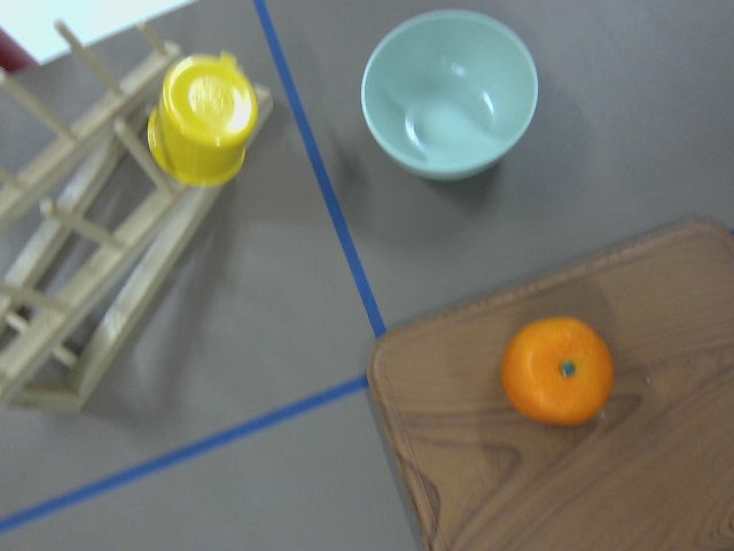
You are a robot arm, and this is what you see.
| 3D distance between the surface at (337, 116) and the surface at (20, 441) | 386 mm |
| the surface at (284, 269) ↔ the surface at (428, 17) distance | 235 mm |
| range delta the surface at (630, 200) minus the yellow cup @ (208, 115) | 58 mm |
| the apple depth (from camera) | Can't see any apple |
